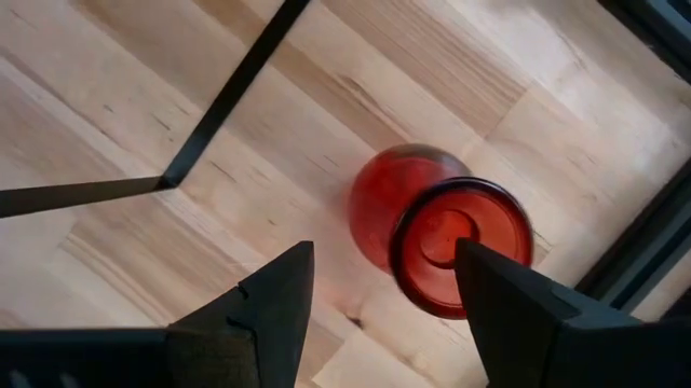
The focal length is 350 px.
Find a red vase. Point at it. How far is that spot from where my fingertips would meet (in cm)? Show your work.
Where the fingertips would meet: at (387, 254), depth ≈ 10.9 cm
Red vase: at (423, 205), depth ≈ 10.5 cm
Forward = object depth - fingertip depth = 10.5 - 10.9 = -0.4 cm
Right of the fingertips ≈ 1.1 cm
Down from the fingertips ≈ -1.5 cm
Straight-line distance = √(forward² + right² + down²) = √((-0.4)² + 1.1² + (-1.5)²) = 1.9 cm
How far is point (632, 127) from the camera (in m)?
0.20
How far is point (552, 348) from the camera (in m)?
0.06
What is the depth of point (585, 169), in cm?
20.3
